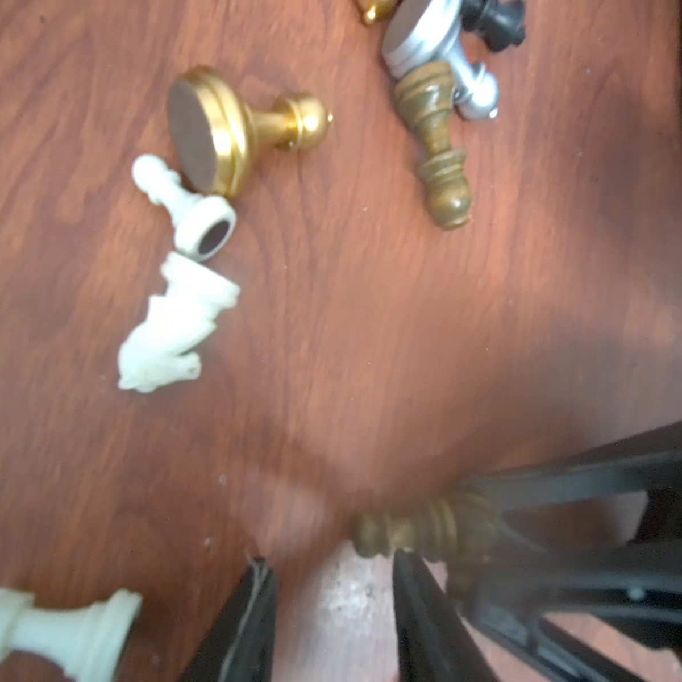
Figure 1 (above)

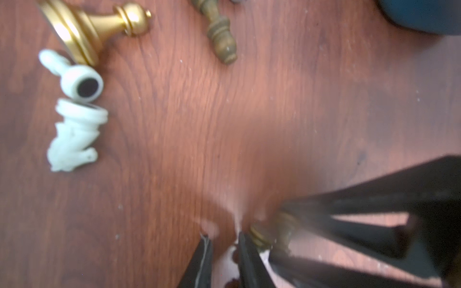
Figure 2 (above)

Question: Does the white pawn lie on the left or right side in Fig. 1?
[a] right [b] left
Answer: [b] left

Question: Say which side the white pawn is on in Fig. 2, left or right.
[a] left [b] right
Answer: [a] left

